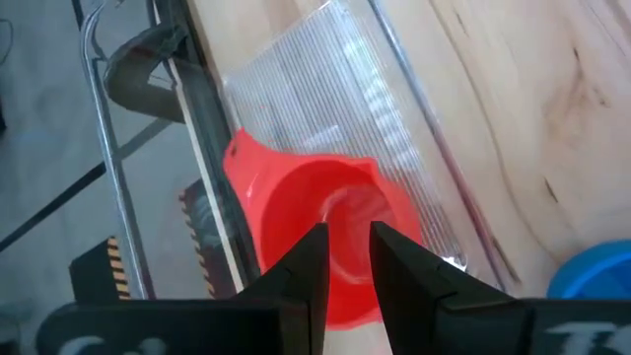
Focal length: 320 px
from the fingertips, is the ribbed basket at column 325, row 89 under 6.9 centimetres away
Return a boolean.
false
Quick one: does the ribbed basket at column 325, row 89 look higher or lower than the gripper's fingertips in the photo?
higher
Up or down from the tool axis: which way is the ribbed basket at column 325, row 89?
up
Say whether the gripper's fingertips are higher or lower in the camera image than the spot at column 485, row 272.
higher
